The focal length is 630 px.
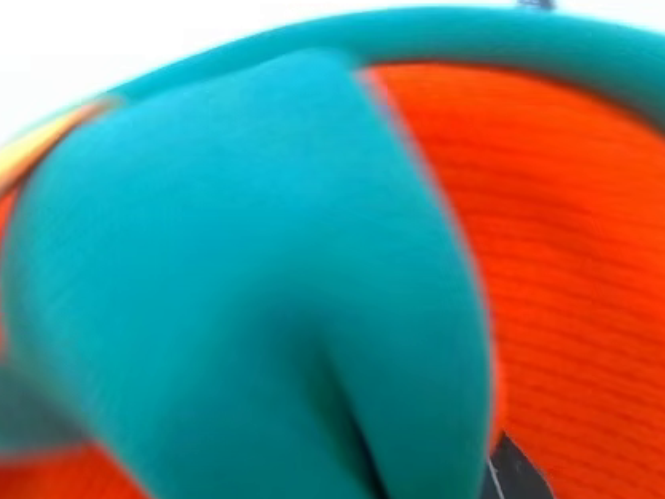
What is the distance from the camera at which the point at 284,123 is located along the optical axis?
0.226 ft

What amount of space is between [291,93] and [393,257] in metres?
0.02

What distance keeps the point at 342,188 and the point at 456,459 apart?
2.9 cm

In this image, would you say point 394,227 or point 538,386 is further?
point 538,386

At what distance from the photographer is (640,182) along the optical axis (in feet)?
0.28

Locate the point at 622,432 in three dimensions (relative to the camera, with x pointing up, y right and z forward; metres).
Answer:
(-0.024, 0.038, 0.085)

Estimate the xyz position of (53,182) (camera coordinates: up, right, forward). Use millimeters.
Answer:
(7, -30, 66)

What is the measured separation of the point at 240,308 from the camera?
0.06m

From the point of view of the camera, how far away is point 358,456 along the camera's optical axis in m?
0.06

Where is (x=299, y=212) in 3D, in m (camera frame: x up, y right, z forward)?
(0.004, -0.003, 0.061)

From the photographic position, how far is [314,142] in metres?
0.07

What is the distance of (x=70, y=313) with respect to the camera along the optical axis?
0.199 feet

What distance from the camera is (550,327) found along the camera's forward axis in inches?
3.44

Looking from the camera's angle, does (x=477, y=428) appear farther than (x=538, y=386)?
No

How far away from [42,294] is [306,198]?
0.095 feet

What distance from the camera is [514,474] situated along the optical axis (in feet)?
0.22

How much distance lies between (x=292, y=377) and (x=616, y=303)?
0.05 meters

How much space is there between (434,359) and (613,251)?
3.9 cm

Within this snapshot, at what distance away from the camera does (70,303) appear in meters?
0.06

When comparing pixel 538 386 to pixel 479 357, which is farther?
pixel 538 386
